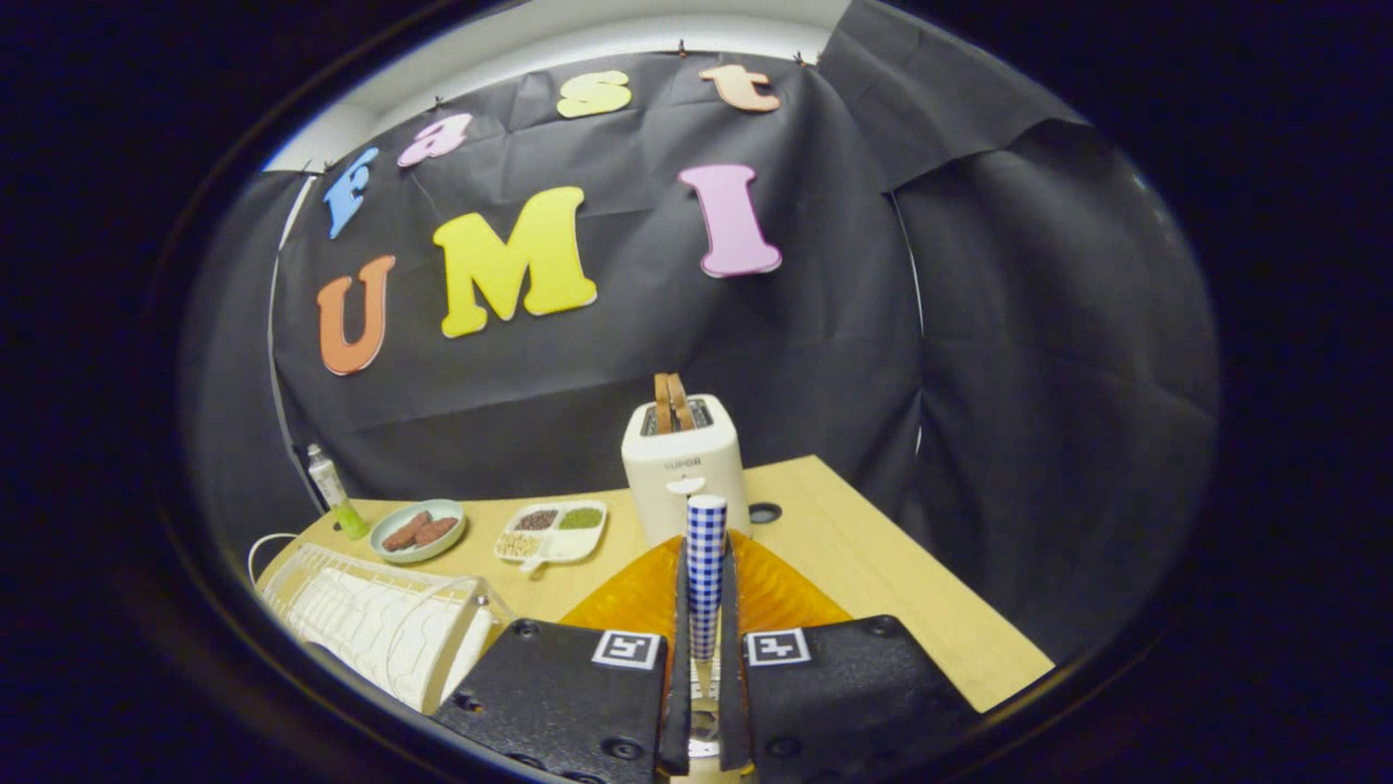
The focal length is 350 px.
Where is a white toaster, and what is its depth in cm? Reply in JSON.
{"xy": [682, 467], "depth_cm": 34.6}
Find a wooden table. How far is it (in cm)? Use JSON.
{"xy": [892, 588], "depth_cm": 29.2}
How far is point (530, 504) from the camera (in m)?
0.62
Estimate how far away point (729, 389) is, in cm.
70.5
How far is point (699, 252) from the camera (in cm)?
64.3
